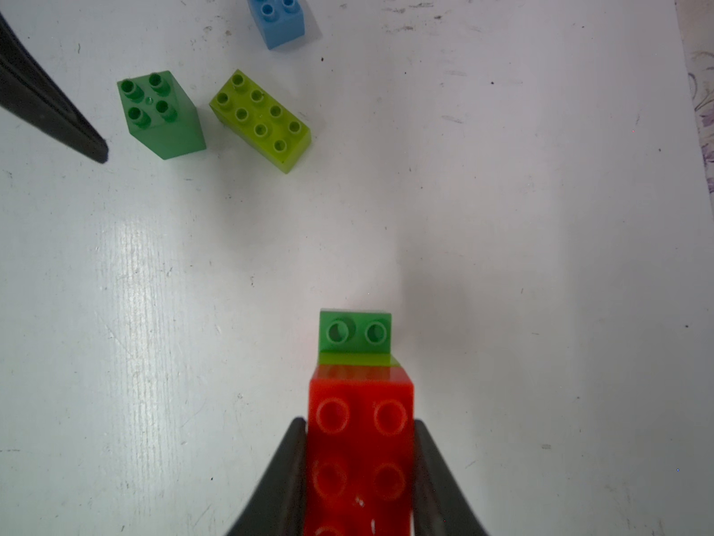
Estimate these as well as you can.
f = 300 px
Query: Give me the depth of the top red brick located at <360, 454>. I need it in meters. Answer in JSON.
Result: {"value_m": 0.086}
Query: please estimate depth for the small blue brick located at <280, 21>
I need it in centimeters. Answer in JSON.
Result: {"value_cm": 21.2}
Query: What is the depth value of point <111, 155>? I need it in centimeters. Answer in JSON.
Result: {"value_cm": 21.2}
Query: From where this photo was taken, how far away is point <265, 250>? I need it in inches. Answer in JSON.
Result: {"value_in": 8.7}
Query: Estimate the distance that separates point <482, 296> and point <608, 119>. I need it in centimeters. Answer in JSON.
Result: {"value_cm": 18.4}
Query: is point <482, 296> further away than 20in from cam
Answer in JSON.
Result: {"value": false}
